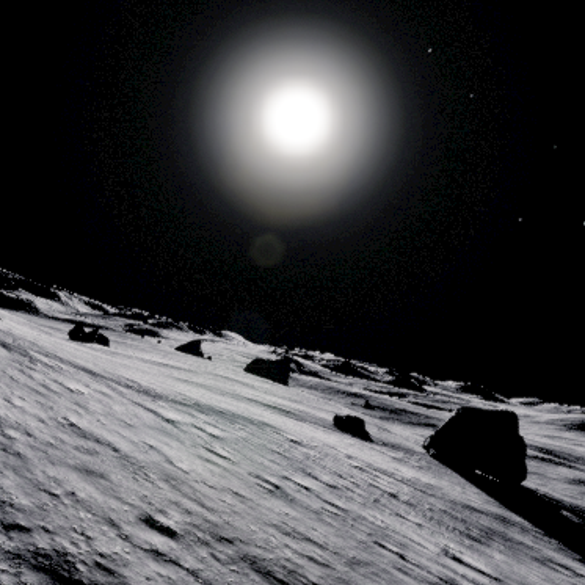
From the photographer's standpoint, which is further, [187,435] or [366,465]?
[366,465]

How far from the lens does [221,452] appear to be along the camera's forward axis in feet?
55.2

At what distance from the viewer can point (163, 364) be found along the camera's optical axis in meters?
57.9

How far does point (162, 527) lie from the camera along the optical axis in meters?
9.51

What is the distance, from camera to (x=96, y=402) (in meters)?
16.4

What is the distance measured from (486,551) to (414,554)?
6.15m

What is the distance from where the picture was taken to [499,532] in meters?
23.9

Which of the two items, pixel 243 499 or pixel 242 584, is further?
pixel 243 499

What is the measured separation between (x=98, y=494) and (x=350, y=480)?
13.5 m

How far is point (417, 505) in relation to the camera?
2190 centimetres

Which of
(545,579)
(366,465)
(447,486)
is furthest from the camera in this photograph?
(447,486)

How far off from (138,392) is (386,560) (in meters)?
13.0

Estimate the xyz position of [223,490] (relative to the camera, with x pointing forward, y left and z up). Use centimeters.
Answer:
(1311, 187, -524)

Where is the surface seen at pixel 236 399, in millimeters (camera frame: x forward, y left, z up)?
(38827, 4564, -8443)

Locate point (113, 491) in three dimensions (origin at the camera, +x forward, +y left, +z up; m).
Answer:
(10.11, 3.72, -4.14)

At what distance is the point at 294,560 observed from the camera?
10645 millimetres

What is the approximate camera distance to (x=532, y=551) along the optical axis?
75.4 ft

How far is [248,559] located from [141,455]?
453cm

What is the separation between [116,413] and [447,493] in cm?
2139

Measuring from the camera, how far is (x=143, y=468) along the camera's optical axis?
39.8 feet

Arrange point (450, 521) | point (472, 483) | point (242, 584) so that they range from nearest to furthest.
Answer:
point (242, 584), point (450, 521), point (472, 483)

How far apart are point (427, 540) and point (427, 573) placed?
368 centimetres
